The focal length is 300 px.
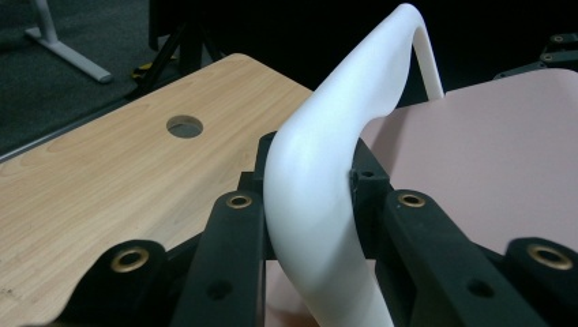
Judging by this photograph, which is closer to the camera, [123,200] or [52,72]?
[123,200]

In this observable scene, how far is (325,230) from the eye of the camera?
82 mm

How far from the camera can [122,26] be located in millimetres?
1700

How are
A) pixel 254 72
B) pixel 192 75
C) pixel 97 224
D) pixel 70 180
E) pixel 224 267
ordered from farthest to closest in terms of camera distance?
1. pixel 254 72
2. pixel 192 75
3. pixel 70 180
4. pixel 97 224
5. pixel 224 267

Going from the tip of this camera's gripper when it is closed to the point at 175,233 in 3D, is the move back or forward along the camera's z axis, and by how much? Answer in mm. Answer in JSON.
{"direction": "forward", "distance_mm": 201}

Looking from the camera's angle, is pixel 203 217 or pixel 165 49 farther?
pixel 165 49

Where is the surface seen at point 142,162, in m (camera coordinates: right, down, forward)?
(-0.178, -0.001, 0.357)

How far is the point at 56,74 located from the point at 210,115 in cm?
129.3

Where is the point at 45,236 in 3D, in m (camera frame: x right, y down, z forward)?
(-0.227, 0.068, 0.273)

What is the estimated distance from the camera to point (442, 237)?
2.48 inches

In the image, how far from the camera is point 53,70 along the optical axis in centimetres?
131.7

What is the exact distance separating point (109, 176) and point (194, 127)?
0.432ft

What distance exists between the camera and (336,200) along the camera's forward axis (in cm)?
8.5

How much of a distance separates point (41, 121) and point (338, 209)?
4.656 feet

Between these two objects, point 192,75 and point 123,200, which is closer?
point 123,200

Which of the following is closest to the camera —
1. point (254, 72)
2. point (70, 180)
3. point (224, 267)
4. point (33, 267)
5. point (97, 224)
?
point (224, 267)

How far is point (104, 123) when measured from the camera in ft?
1.26

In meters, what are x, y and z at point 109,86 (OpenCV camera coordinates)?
(-0.823, -0.355, 1.349)

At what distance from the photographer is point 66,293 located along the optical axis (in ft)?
0.81

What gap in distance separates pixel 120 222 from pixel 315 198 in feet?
0.94

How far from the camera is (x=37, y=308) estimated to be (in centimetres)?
23.6

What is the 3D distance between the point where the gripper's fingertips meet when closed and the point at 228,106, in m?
0.39

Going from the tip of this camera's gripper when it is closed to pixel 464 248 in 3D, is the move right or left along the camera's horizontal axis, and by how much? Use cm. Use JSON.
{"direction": "right", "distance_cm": 3.1}

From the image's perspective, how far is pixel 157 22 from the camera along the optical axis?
127.8 centimetres

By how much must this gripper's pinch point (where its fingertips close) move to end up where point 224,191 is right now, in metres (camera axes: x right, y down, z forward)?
(-0.084, 0.039, 0.254)

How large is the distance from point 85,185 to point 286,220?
324mm

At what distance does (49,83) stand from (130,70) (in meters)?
0.34
